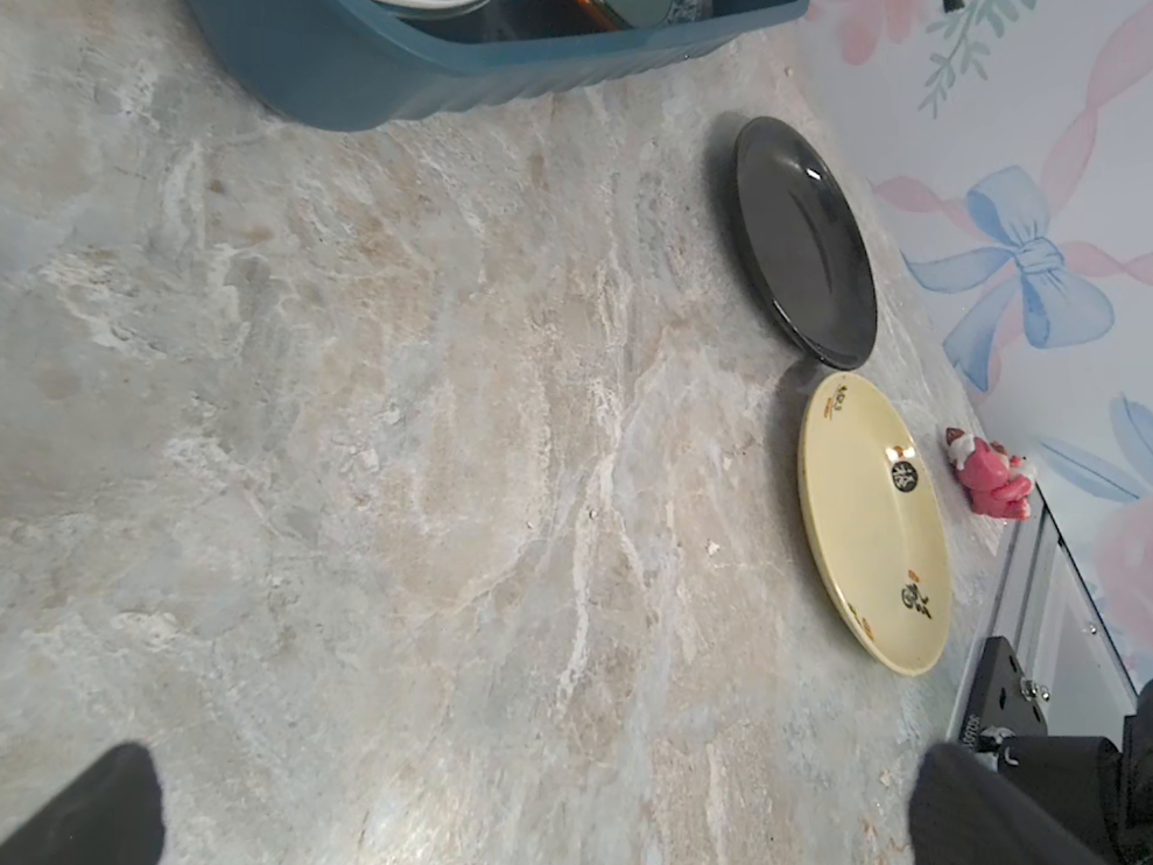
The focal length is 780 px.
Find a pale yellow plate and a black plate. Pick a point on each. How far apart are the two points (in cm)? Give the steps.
Pale yellow plate: pixel (873, 518), depth ~ 45.0 cm
Black plate: pixel (800, 247), depth ~ 47.5 cm
Offset across the image ~ 15.2 cm
Depth offset = 47.5 - 45.0 = 2.5 cm
Distance = sqrt(offset across the image**2 + depth offset**2) = sqrt(15.2**2 + 2.5**2) = 15.4 cm
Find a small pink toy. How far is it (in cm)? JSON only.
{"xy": [990, 471], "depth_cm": 53.3}
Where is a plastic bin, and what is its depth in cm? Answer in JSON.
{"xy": [293, 16], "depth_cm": 20.6}
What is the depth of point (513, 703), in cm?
25.1
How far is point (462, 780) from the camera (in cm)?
23.1
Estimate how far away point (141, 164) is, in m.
0.221
